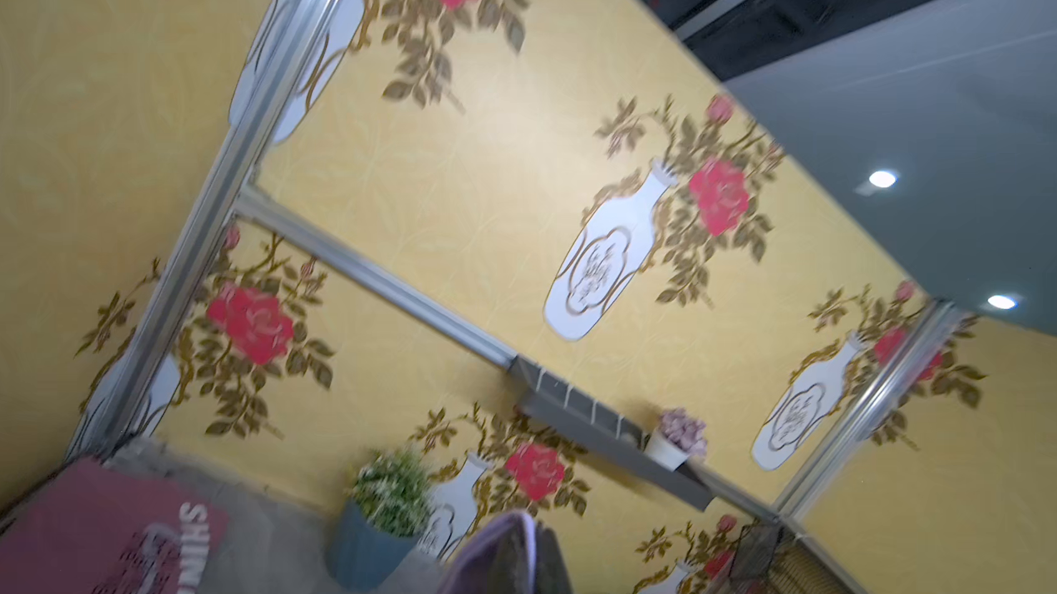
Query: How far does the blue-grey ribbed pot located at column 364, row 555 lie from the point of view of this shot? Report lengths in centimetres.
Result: 62.1 centimetres
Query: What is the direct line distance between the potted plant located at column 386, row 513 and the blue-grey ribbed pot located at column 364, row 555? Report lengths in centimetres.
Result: 5.9 centimetres
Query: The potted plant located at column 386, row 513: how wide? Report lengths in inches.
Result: 4.8 inches
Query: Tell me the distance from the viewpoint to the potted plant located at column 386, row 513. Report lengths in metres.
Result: 0.640 metres
